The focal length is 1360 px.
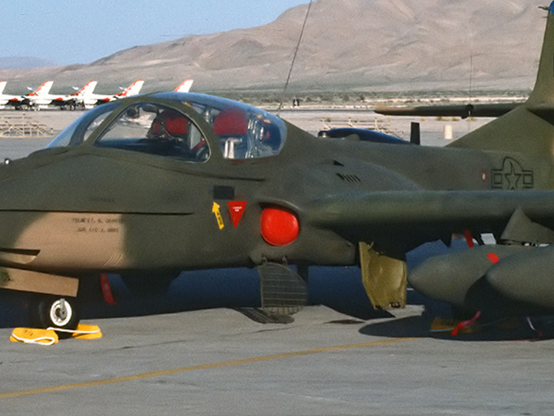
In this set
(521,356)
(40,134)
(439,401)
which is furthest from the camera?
(40,134)

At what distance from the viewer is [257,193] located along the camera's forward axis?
13647 mm

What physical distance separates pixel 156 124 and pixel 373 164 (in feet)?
9.01

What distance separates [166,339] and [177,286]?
3.69 meters

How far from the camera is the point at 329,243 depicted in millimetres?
13843

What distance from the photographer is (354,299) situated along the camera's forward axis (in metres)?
15.9

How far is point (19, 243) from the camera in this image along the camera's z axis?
40.4 feet

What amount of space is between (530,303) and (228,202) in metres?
3.28

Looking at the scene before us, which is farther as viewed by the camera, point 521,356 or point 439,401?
point 521,356

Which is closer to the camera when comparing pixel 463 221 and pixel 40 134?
pixel 463 221

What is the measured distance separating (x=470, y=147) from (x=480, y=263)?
4.80 m

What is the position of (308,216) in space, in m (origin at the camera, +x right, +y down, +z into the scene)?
(0.32, 0.09, 13.65)

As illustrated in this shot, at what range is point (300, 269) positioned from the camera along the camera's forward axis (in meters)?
15.7

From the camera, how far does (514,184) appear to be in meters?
16.7

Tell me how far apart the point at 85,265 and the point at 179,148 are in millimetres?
1624

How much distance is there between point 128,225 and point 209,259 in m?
1.01

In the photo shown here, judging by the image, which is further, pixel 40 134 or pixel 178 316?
pixel 40 134

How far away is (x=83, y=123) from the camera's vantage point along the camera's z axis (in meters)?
13.7

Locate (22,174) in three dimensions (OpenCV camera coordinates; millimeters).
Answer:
(-2364, -309, 12750)

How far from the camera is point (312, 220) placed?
1365 cm

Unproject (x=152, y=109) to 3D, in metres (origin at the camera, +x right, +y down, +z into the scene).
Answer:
(-1.24, -0.99, 13.67)

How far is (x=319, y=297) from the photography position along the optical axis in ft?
53.1

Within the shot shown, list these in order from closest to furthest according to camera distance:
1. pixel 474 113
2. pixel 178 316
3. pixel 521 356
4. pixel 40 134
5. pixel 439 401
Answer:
pixel 439 401 → pixel 521 356 → pixel 178 316 → pixel 474 113 → pixel 40 134
